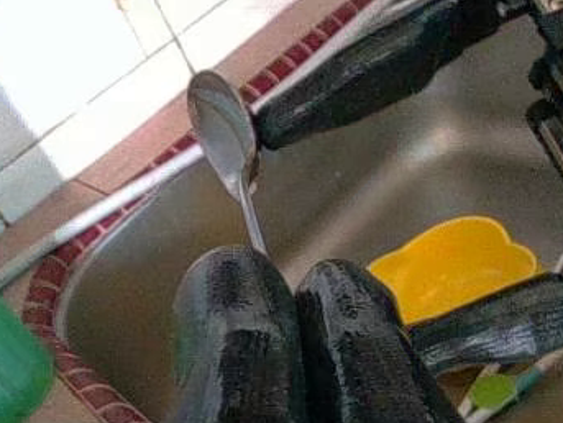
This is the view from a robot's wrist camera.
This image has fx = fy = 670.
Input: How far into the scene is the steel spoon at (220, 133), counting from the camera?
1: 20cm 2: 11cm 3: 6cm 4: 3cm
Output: 1
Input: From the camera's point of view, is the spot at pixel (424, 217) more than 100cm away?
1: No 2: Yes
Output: 1
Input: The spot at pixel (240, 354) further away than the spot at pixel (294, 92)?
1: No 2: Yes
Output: 1
